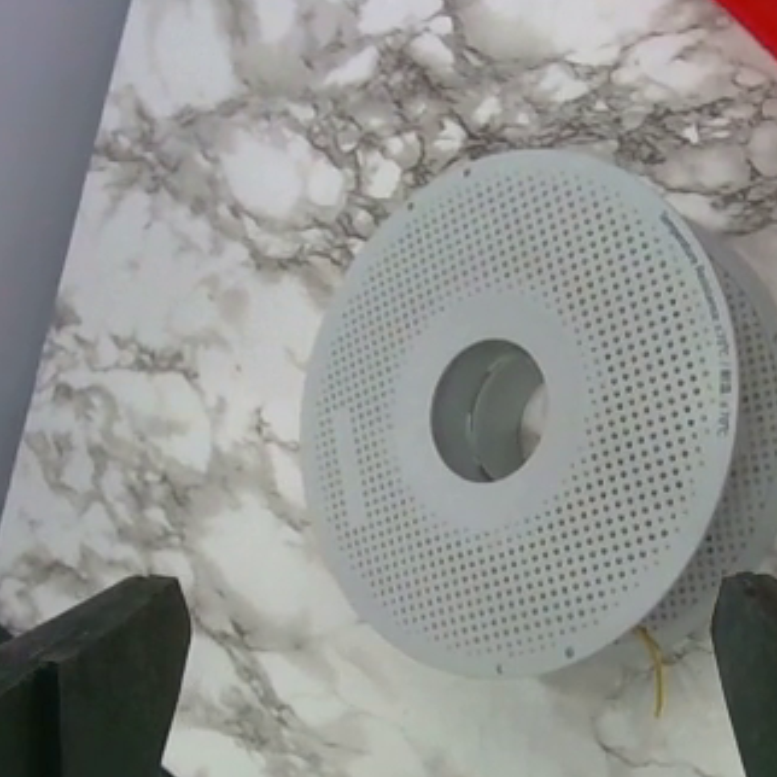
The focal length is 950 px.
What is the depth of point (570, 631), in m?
0.329
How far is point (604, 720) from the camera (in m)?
0.393
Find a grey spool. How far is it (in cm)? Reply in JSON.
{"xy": [493, 553], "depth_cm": 35.1}
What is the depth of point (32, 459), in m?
0.679
